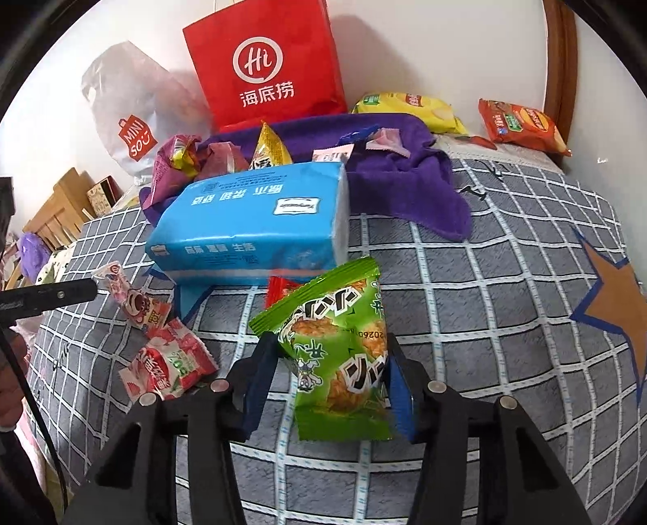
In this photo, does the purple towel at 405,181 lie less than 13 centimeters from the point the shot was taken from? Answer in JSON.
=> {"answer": false}
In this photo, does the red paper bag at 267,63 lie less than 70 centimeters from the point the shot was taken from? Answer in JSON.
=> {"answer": true}
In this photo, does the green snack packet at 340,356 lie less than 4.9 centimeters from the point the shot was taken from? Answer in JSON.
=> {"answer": false}
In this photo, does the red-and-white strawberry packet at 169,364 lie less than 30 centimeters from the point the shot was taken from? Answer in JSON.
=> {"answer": true}
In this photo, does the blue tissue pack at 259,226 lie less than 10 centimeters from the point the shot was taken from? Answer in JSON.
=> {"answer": false}
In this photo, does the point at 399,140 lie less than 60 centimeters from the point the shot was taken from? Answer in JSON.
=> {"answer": true}
